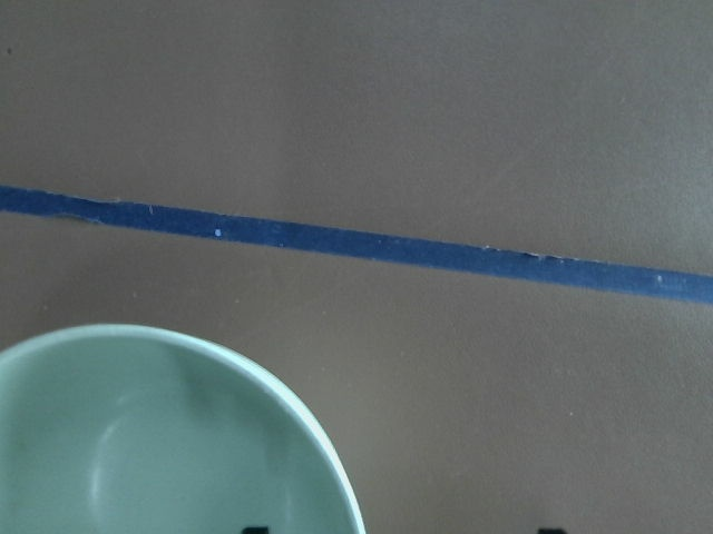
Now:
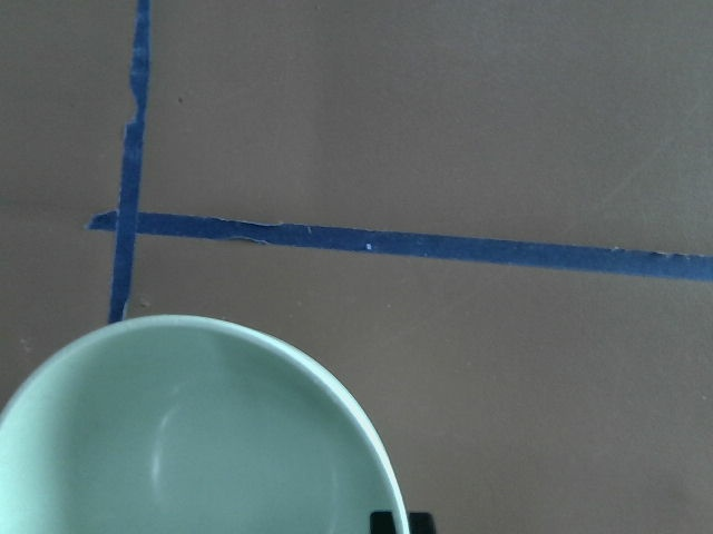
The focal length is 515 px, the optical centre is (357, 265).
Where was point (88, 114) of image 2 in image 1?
out of view
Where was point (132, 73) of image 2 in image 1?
out of view
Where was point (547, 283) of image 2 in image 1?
[412, 282]
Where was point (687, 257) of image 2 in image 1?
[561, 260]
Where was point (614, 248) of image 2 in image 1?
[485, 247]
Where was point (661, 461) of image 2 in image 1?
[523, 482]
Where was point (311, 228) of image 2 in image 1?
[153, 208]
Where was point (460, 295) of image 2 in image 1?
[317, 292]
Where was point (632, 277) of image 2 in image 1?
[502, 280]
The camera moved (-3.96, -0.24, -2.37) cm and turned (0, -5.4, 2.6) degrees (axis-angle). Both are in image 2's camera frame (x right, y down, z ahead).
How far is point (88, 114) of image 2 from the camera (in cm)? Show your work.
In image 1: out of view, so can't triangulate
Depth by eye ≈ 24.2 cm
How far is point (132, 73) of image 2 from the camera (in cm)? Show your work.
In image 1: out of view, so can't triangulate
Depth by eye ≈ 23.9 cm
